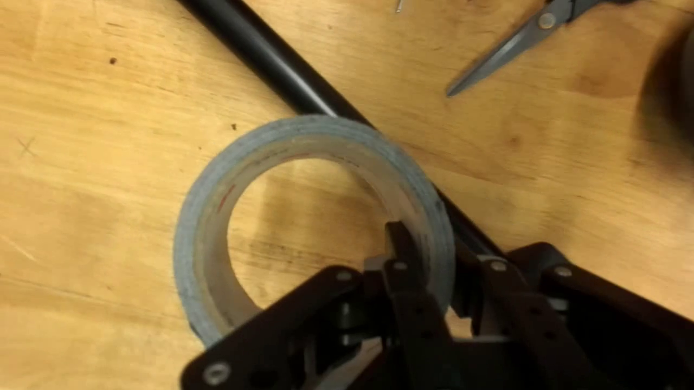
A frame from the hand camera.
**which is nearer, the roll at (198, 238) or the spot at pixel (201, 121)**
The roll at (198, 238) is nearer the lens.

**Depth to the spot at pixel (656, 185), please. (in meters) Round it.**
Roughly 0.29 m.

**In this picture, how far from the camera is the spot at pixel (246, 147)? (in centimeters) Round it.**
That's 14 cm.

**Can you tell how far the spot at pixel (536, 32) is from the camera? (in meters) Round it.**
Estimated at 0.28 m.

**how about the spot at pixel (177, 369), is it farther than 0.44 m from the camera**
No

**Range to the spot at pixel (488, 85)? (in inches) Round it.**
It's about 11 in away.

